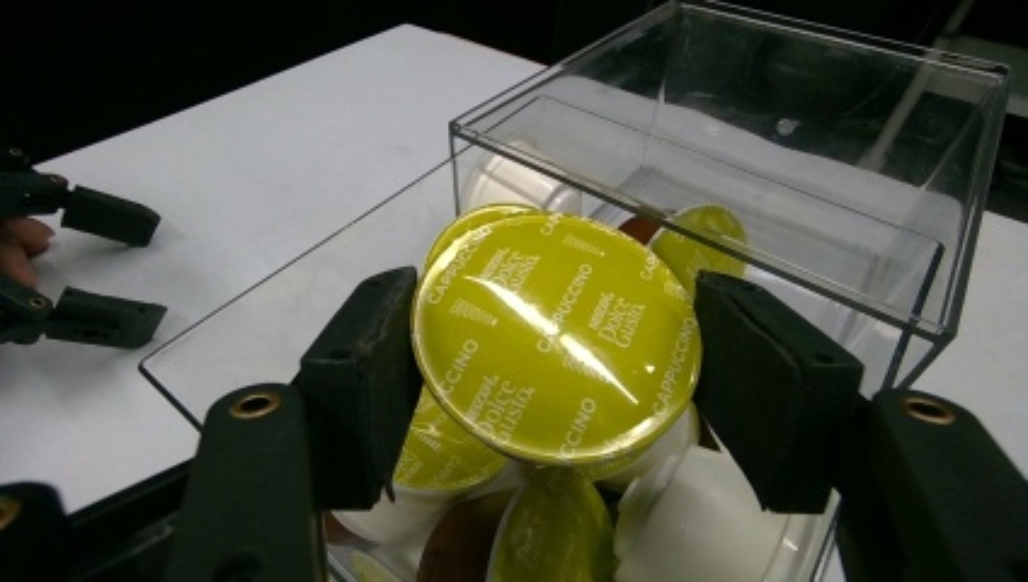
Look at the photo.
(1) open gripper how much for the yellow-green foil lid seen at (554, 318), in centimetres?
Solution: 4.7
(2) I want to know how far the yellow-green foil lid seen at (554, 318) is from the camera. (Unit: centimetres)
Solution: 8.7
